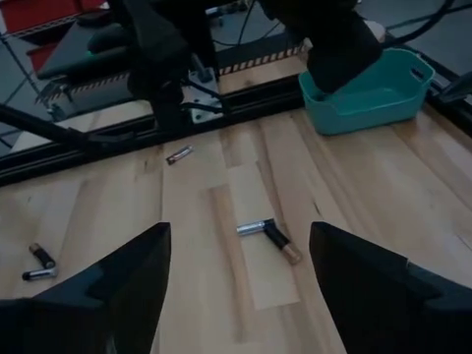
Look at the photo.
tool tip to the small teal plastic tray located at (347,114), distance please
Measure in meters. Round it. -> 0.36 meters
